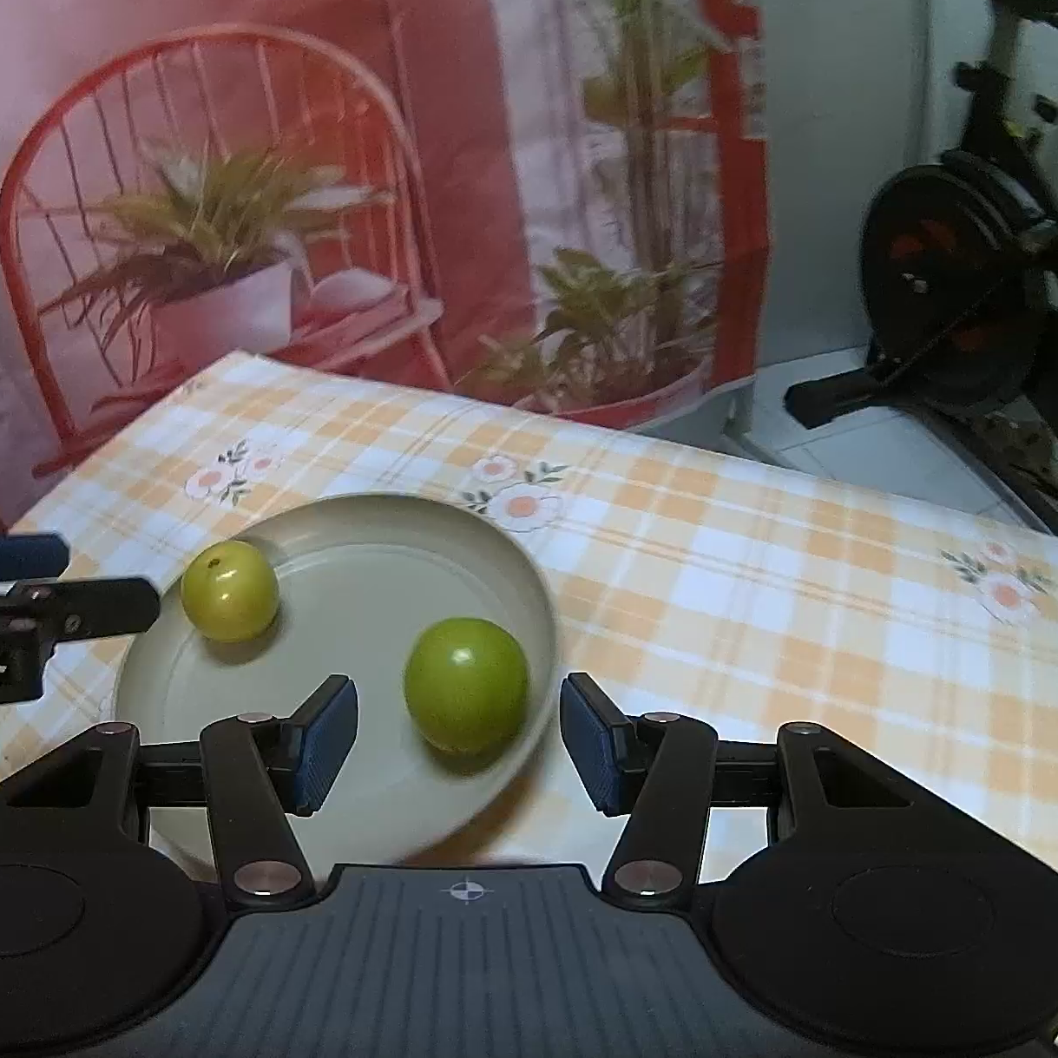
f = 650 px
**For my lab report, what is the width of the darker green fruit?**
Roughly 2 inches.

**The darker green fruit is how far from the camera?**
It's 9 inches away.

